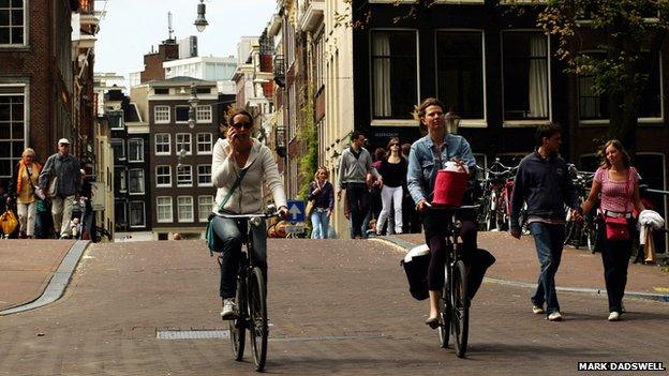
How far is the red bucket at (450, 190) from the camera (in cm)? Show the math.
Edges: (433, 188), (467, 187)
Real size ≈ 25.2 cm
Size in the image = √((467 − 433)² + (188 − 187)²) = 34 px
Focal length ≈ 1600 px
Distance = focal length × real size / size in the image = 1600 × 25.2 / 34 = 1185.9 cm
